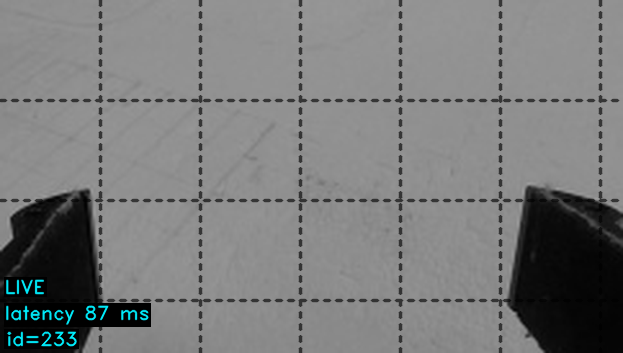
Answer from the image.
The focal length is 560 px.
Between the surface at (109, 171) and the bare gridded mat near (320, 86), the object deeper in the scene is the bare gridded mat near (320, 86).
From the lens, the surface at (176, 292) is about 17.9 cm away.
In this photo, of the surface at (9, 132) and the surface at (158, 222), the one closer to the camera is the surface at (158, 222).
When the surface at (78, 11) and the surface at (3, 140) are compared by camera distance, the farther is the surface at (78, 11).
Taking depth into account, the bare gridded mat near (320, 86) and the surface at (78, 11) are 17.6 cm apart.
